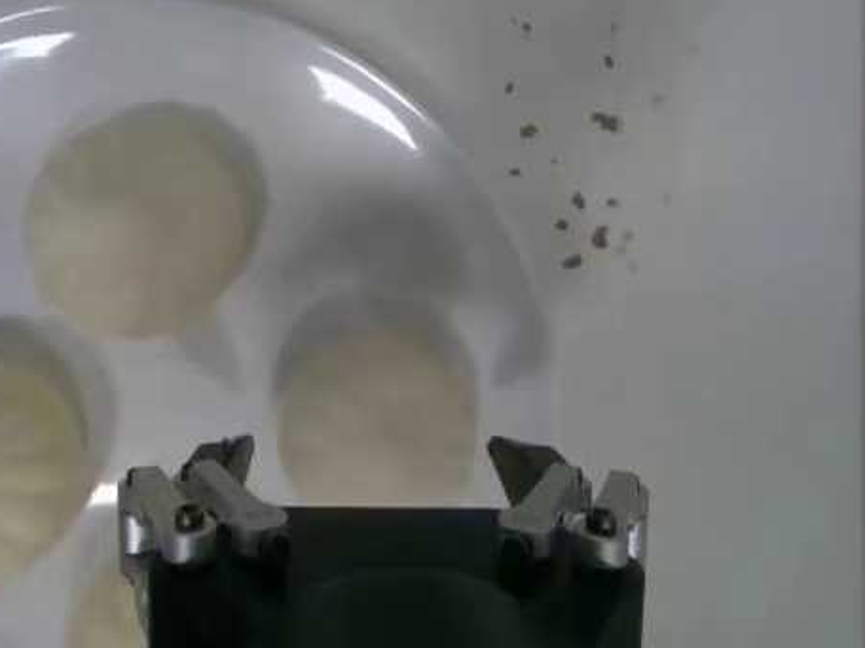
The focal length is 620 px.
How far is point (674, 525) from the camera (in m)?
0.29
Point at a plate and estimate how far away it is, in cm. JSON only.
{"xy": [357, 150], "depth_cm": 25.3}
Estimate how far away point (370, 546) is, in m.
0.15
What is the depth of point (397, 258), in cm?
26.1
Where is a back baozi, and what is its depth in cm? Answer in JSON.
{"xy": [376, 395], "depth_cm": 26.4}
